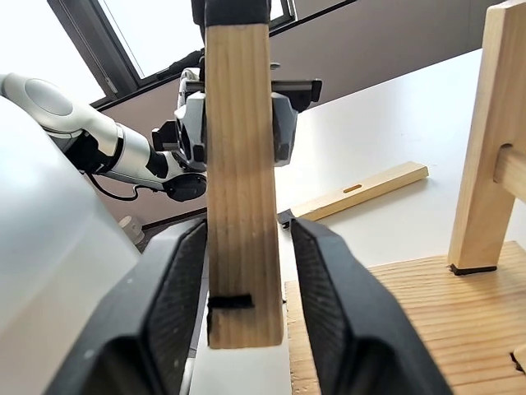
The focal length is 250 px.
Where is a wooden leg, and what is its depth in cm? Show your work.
Location: (245, 316)
Edge pixels: (233, 26), (246, 346)
Apparent span = √((246 - 233)² + (346 - 26)²) = 320 px
Actual span ≈ 13.8 cm
Depth = focal length · actual span / apparent span = 250 · 13.8 / 320 = 10.8 cm
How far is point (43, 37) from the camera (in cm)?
116.8
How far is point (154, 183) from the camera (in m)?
0.40
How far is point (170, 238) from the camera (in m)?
0.08
